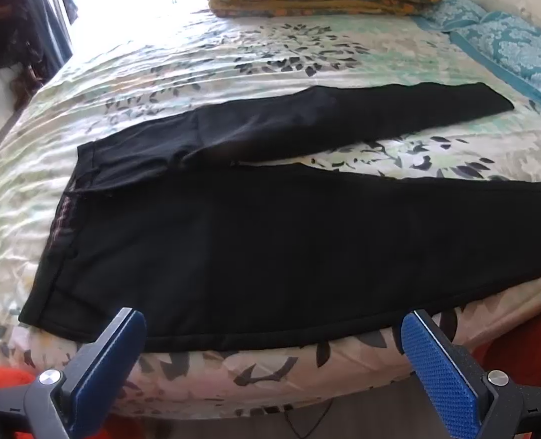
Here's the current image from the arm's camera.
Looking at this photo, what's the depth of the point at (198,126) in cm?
about 49.4 centimeters
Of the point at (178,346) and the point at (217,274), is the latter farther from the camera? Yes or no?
yes
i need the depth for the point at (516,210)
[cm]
about 34.4 centimeters
